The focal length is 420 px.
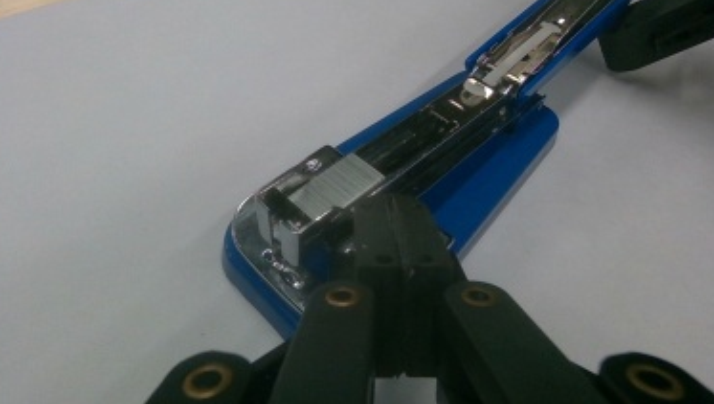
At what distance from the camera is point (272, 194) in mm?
97

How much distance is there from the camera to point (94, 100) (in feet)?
0.55

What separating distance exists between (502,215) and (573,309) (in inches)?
1.45

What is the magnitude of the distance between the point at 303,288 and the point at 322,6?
0.594ft

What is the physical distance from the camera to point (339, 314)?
0.07 m

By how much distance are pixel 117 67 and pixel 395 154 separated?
141 millimetres

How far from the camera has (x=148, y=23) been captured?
204 mm

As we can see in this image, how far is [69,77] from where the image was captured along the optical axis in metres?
0.17

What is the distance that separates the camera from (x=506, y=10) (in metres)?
0.24

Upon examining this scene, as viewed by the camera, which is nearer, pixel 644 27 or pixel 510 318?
pixel 510 318

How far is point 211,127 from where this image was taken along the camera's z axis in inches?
6.36

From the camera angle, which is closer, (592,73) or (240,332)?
(240,332)

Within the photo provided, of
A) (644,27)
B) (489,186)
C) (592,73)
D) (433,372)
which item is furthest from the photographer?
(592,73)

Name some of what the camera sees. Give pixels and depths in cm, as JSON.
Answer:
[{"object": "thin spring strip", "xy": [519, 52], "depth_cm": 15.2}]

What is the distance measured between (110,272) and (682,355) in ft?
0.55

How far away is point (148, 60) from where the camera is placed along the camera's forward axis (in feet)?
0.61

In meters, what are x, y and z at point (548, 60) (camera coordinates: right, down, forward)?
(0.069, -0.051, 0.152)

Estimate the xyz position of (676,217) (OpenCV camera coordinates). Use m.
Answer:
(0.114, 0.006, 0.150)
